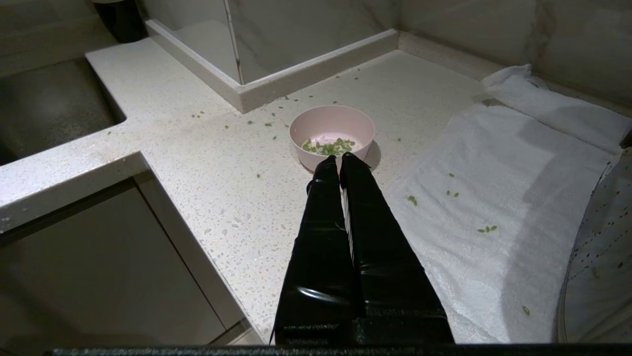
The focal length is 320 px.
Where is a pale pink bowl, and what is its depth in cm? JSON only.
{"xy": [332, 121], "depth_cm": 49.4}
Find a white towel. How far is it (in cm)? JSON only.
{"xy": [525, 169], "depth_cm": 43.0}
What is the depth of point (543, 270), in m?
0.324
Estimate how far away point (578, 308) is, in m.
0.226
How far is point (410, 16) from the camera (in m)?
0.696
